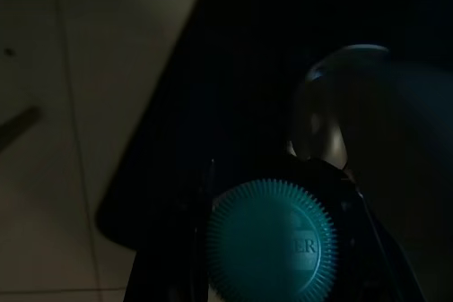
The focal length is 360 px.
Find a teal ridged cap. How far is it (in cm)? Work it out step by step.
Position in the image: (272, 237)
Endpoints: (207, 250), (335, 250)
Span in pixels = 335 − 207 = 128 px
Real span ≈ 2.7 cm
Depth = focal length × real span / span in pixels = 360 × 2.7 / 128 = 7.6 cm
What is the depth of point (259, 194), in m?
0.078
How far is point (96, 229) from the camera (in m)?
0.682
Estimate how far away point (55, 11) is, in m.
0.571
